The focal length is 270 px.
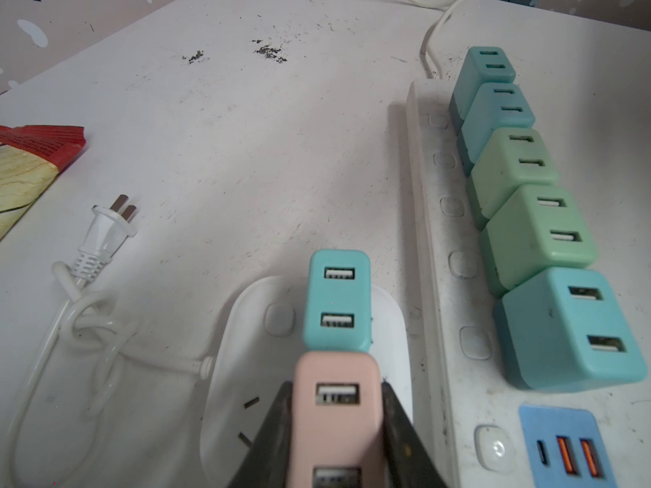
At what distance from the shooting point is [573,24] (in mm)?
359

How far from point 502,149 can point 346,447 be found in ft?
0.505

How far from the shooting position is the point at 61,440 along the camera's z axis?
0.156 metres

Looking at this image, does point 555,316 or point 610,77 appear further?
point 610,77

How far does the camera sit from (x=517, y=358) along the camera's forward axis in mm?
125

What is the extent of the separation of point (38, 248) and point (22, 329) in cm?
6.0

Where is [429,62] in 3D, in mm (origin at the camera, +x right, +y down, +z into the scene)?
(127, -205, 323)

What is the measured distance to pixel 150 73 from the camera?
328 millimetres

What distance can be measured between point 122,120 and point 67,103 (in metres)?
0.076

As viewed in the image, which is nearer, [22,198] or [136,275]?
[136,275]

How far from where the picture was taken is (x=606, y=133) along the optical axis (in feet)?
0.834

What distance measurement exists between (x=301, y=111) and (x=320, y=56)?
0.332 ft

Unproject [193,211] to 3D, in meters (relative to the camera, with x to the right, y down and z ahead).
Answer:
(-0.107, -0.025, 0.228)

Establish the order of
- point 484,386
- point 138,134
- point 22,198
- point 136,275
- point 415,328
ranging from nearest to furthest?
point 484,386 < point 415,328 < point 136,275 < point 22,198 < point 138,134

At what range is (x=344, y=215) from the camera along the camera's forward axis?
0.722ft

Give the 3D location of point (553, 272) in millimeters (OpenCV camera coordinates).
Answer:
(94, 11, 109)

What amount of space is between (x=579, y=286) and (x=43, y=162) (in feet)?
1.206

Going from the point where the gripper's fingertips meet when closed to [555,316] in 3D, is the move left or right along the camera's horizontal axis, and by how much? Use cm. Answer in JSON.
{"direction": "right", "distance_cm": 8.7}

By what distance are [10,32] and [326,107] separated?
1.253ft

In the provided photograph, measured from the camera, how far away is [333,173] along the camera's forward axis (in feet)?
0.794

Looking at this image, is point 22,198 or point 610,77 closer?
point 22,198

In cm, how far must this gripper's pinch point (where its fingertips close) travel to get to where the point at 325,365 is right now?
2.2

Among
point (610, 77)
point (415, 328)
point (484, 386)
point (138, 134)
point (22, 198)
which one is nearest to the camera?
point (484, 386)

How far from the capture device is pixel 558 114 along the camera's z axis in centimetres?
27.1

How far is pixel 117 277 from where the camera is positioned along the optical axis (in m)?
0.202

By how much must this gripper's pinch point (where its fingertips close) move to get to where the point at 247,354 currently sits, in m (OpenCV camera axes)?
(-0.046, 0.008, 0.061)

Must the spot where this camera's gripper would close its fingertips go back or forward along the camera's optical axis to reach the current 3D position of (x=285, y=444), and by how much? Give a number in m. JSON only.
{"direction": "back", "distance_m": 0.020}
